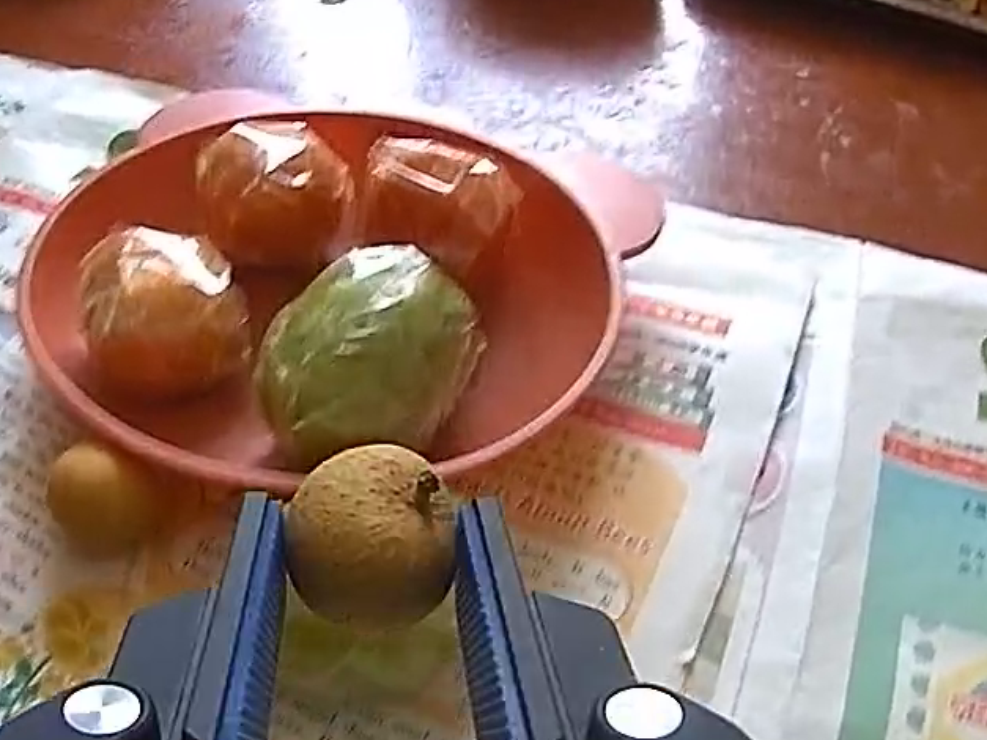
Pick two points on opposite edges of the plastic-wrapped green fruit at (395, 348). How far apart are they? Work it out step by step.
Physical span: about 5.0 cm
Edge pixels: (257, 367), (482, 337)
Span in pixels = sqrt((482 - 257)^2 + (367 - 337)^2) = 227 px
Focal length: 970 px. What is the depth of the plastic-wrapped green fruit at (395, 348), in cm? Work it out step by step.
Distance from the camera = focal length * physical span / span in pixels = 970 * 5.0 / 227 = 21.4 cm
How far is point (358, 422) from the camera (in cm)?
19.9
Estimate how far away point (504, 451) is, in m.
0.194
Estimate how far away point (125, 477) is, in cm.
20.5
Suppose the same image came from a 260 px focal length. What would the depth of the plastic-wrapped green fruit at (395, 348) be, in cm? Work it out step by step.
Distance from the camera = focal length * physical span / span in pixels = 260 * 5.0 / 227 = 5.7 cm
